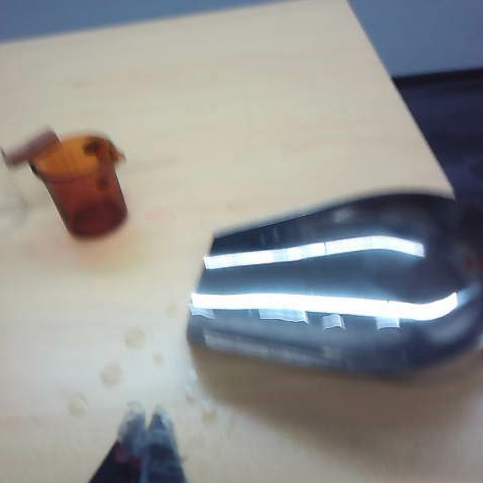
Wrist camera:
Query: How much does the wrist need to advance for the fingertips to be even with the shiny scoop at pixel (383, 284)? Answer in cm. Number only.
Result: 14.3
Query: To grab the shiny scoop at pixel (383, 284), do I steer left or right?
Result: right
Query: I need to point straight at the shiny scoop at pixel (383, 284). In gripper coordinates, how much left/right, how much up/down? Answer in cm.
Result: right by 11.0, then down by 6.9
